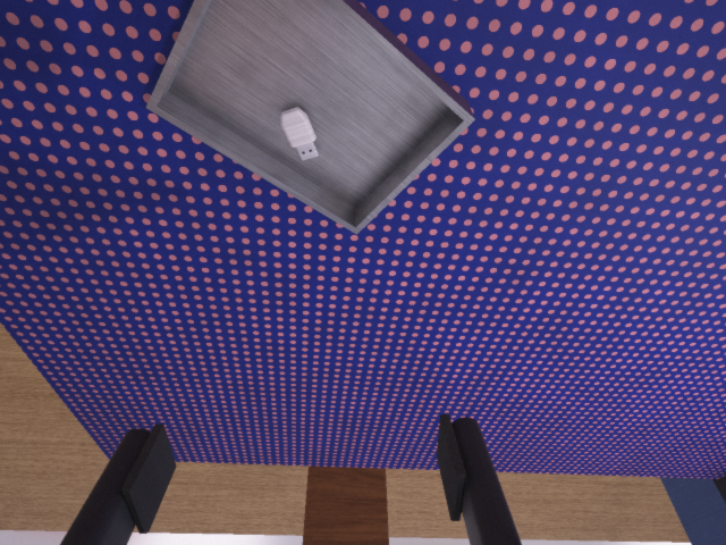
(1) How much deeper does point (351, 475) sit in the image than the tray seen at (318, 77)?
(A) 418 millimeters (B) 728 millimeters (C) 1265 millimeters (D) 241 millimeters
Solution: C
(2) Could you tell me how far apart the plug seen at (300, 132) and point (28, 166) really are?
(A) 206 millimeters (B) 23 millimeters (C) 99 millimeters (D) 47 millimeters
Solution: A
(3) am i right that point (295, 204) is further from camera than the plug seen at (300, 132)
(A) No (B) Yes
Solution: B
(4) how far between the tray seen at (318, 77) and point (391, 345)
(A) 473 millimeters (B) 1172 millimeters (C) 745 millimeters (D) 301 millimeters
Solution: D
(5) Which object lies further away from the lens, point (477, 388) or point (632, 326)?
(A) point (477, 388) (B) point (632, 326)
Solution: A
(6) Can you estimate how far point (295, 204) is from point (351, 475)?
(A) 773 millimeters (B) 1423 millimeters
Solution: B
(7) What depth would a depth sensor at the camera report for point (28, 166)?
(A) 705 millimeters (B) 471 millimeters (C) 315 millimeters (D) 1055 millimeters
Solution: C
(8) Checking: how far is point (251, 281) from my camera right now?
(A) 404 millimeters (B) 836 millimeters (C) 1727 millimeters
Solution: A
